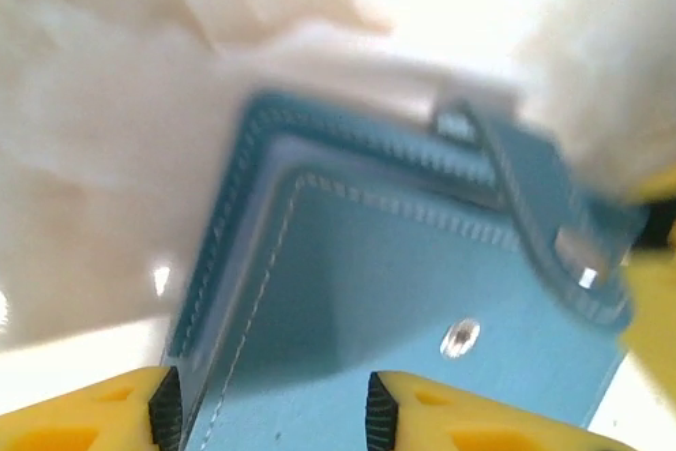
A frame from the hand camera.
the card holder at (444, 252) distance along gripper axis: 15 millimetres
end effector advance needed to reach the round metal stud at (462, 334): 17 millimetres
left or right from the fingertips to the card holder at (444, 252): right
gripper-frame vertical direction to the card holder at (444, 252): up
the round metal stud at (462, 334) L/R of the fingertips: right
